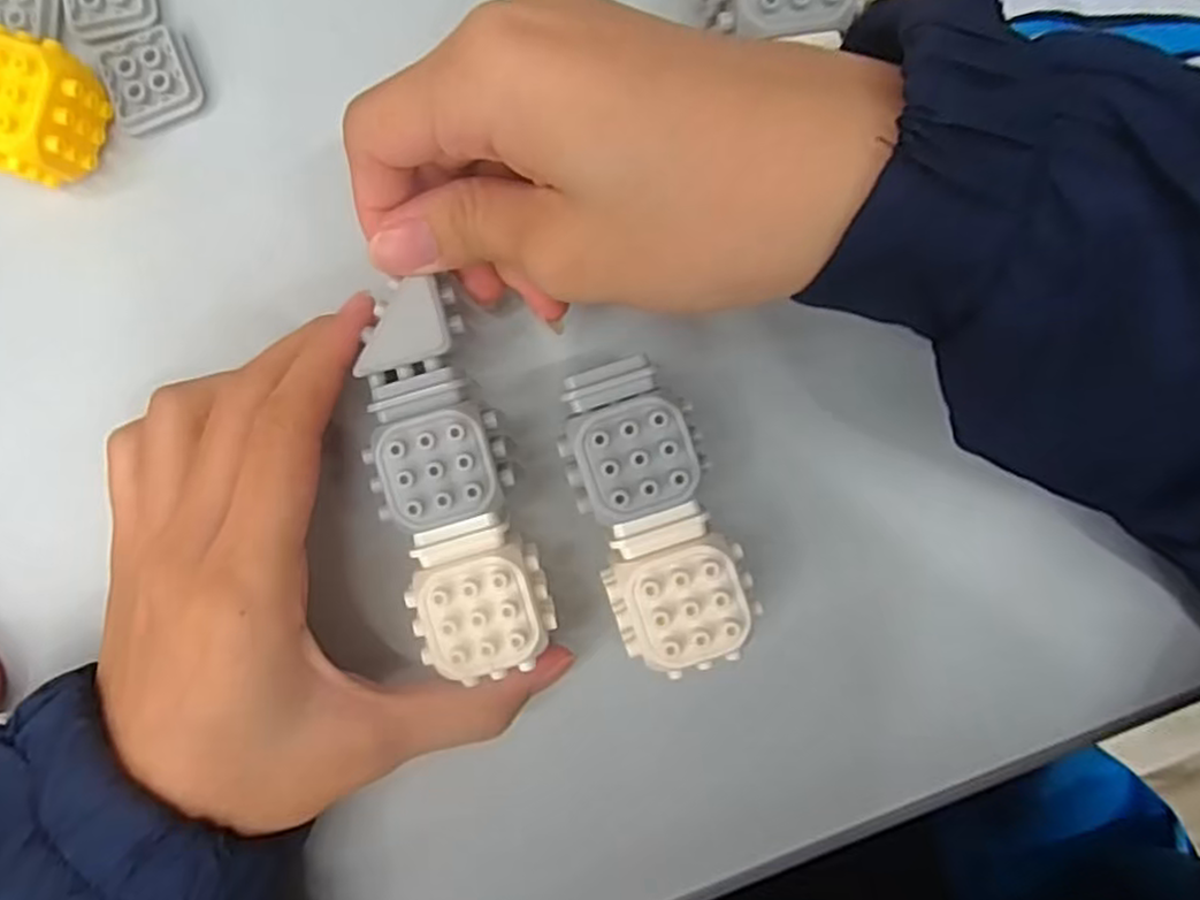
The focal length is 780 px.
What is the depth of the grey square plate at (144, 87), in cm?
23.7
